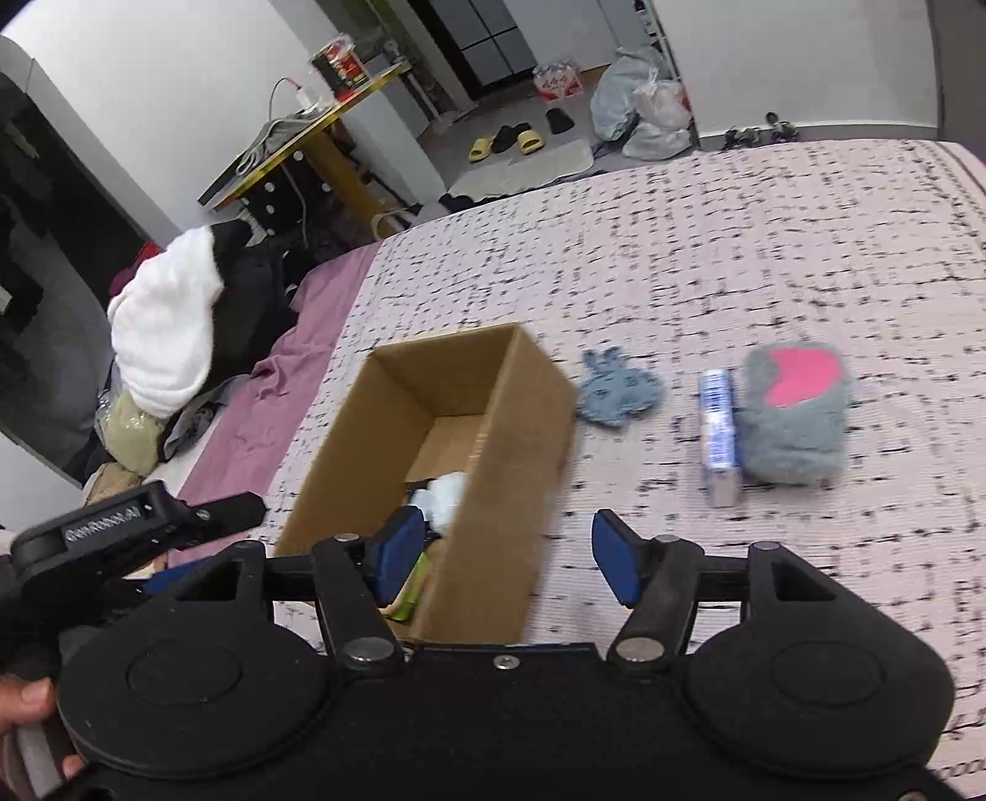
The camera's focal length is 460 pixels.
The estimated distance from the blue-and-white pack at pixel (718, 426) to the small blue-grey cloth at pixel (620, 386) is 9.8 cm.
The blue-and-white pack has a depth from the camera of 23.9 cm.
Measured from the camera, the small blue-grey cloth is 32.6 cm away.
The distance separating the pink heart at pixel (803, 376) and the box at pixel (493, 432) is roughly 17.5 cm.
Measured across, the small blue-grey cloth comes to 6.3 cm.
Measured from the camera, the pink heart is 21.4 cm away.
